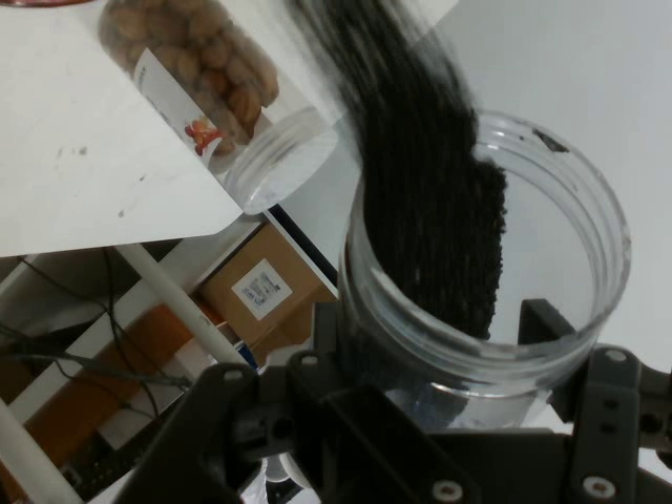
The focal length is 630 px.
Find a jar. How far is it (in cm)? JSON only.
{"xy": [202, 72], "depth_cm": 31.0}
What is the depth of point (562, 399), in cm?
14.8
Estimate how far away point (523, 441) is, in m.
0.114
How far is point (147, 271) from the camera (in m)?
1.184
